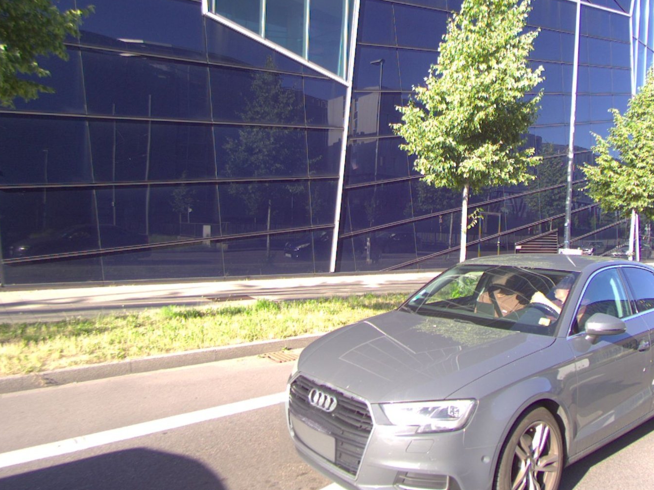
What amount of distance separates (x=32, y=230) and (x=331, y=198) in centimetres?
725

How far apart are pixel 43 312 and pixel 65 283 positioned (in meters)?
2.45

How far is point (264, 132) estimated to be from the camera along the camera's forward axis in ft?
41.4

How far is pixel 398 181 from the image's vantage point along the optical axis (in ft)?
51.0

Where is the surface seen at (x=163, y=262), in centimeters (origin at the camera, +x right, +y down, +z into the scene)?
(-368, 38, 1129)

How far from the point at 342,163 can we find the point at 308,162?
115 cm

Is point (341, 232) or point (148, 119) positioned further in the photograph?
point (341, 232)

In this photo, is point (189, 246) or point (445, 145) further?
point (189, 246)

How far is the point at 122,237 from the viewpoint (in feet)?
35.3

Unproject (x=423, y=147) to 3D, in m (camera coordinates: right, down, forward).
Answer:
(1.99, -1.93, 9.82)

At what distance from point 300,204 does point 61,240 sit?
573 cm

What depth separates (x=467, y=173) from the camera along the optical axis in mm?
9522

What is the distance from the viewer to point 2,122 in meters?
9.40

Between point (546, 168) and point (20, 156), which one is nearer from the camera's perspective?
point (20, 156)

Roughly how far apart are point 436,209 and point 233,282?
8004 millimetres

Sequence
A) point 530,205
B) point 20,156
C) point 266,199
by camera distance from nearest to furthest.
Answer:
point 20,156 < point 266,199 < point 530,205

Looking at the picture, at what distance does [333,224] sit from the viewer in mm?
14056

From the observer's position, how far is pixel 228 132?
12.1m

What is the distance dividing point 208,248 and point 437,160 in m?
5.76

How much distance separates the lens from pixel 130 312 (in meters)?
7.82

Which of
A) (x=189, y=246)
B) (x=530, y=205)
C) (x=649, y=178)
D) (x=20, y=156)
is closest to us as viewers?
(x=20, y=156)

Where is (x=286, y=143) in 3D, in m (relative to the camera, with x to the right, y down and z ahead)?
(-1.06, -2.63, 13.06)

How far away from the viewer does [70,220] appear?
10.1m
